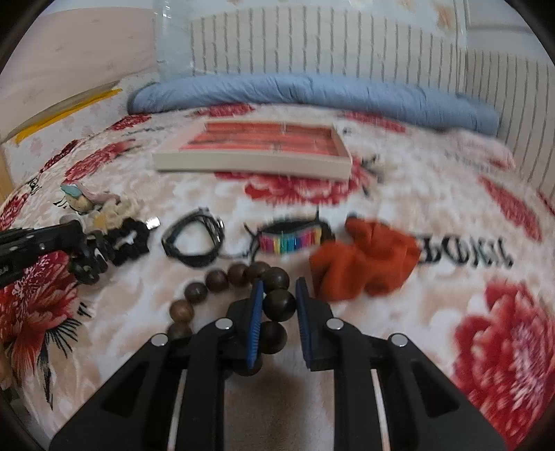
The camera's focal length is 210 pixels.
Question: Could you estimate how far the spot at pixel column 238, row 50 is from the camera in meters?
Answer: 0.967 m.

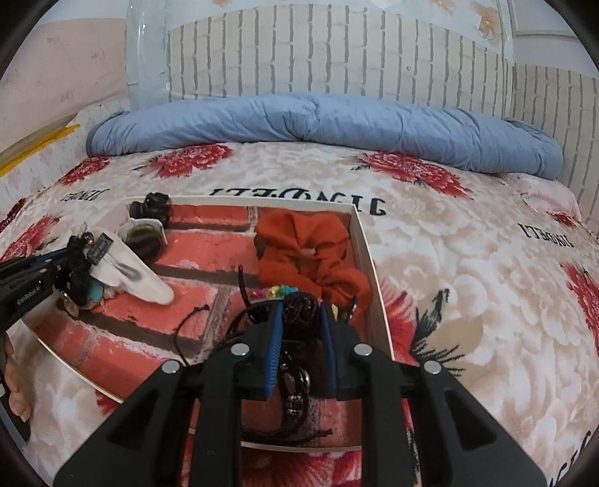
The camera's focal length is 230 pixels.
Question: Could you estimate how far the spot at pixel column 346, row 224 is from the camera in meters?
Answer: 0.268 m.

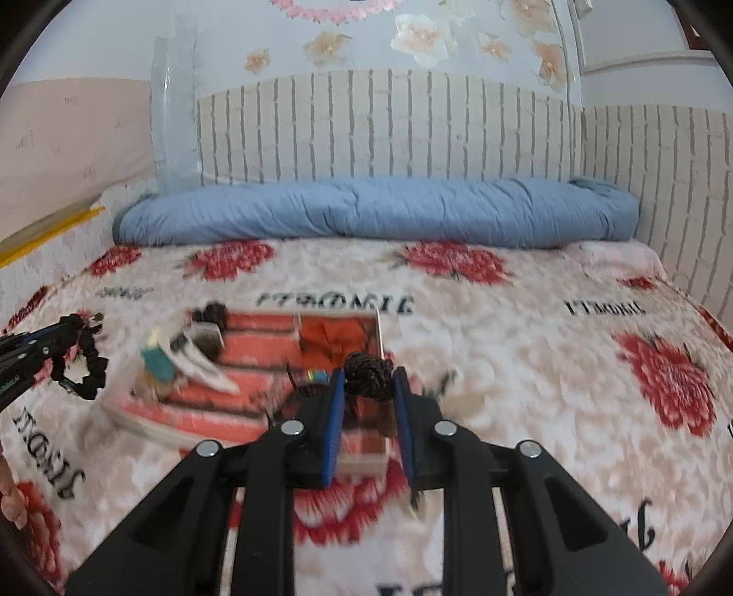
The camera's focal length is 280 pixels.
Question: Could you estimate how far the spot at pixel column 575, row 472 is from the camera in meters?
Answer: 0.181 m.

